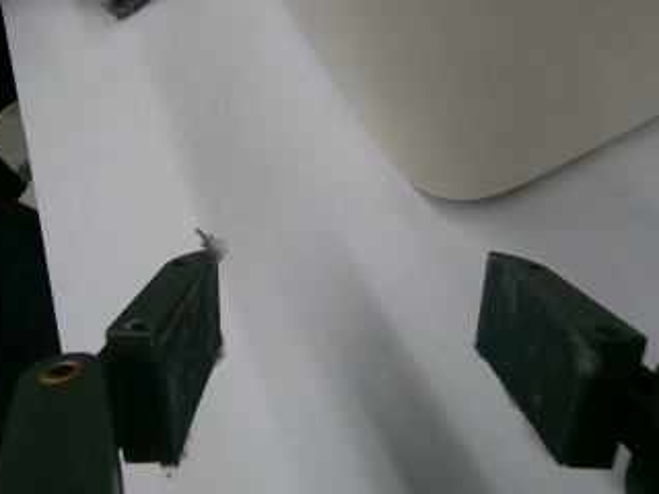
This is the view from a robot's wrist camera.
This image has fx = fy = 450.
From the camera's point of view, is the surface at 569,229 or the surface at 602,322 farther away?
surface at 569,229

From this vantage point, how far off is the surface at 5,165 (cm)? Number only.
54.4

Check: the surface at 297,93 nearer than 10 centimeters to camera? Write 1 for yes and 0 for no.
0

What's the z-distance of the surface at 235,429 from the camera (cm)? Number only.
16.7

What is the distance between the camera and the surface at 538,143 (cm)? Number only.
18.2

